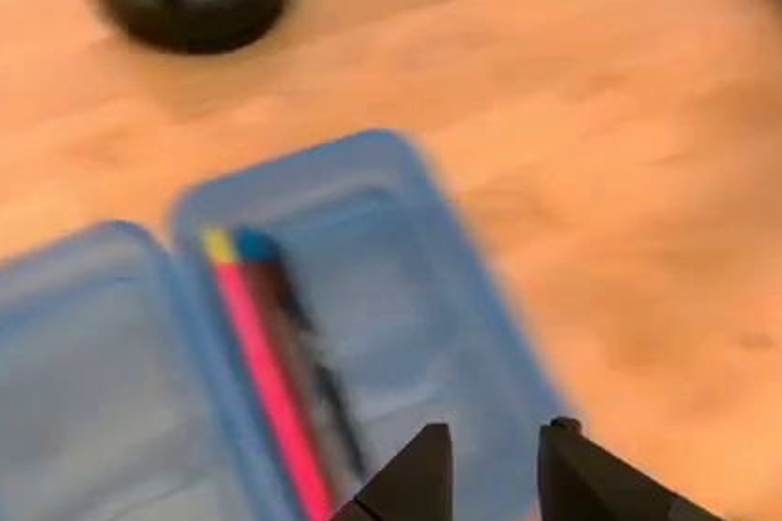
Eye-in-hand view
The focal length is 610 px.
1. Tell the distance of the fingers tips to the pink pen seen at (267, 374).
Roughly 227 mm.
2. Does the black pen seen at (310, 382) lie closer than 300 mm to the tips of the claw? True or false?
True.
